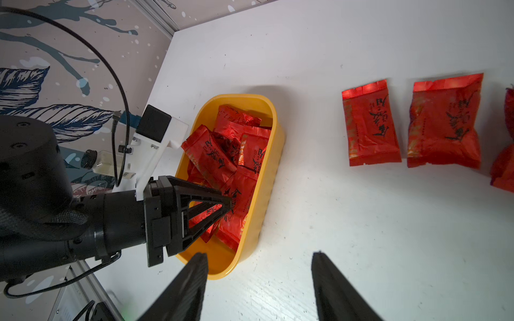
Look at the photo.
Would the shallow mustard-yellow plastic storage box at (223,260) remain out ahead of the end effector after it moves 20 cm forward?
no

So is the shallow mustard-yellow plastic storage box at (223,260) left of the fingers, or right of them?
left

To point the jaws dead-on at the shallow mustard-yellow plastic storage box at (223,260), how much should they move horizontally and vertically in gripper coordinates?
left by 5.0 cm, down by 15.1 cm

